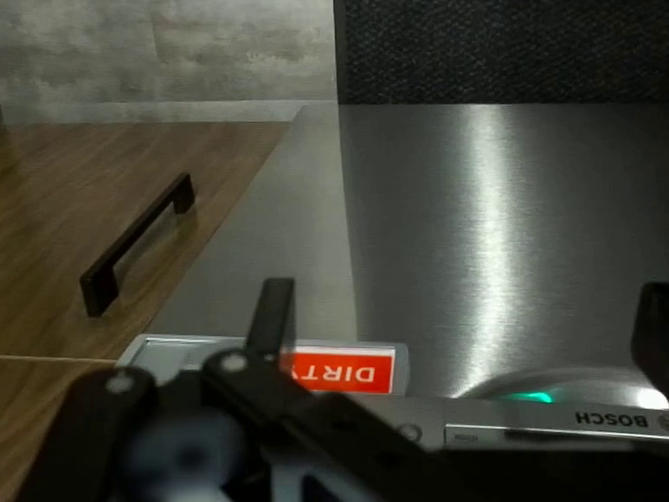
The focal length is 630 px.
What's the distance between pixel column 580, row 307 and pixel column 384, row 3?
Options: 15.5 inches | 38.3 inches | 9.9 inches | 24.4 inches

24.4 inches

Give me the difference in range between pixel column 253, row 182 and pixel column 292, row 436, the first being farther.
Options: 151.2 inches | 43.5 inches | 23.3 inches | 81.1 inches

23.3 inches

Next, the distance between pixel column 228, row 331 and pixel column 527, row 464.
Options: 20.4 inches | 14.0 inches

14.0 inches

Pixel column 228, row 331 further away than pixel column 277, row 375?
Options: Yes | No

Yes

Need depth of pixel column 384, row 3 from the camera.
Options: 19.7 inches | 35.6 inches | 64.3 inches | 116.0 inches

35.6 inches

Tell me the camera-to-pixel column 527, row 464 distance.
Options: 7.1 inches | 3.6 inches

3.6 inches

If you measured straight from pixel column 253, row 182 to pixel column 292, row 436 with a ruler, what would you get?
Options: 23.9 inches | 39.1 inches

23.9 inches

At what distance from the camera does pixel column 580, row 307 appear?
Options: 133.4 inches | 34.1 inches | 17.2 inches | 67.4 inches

17.2 inches

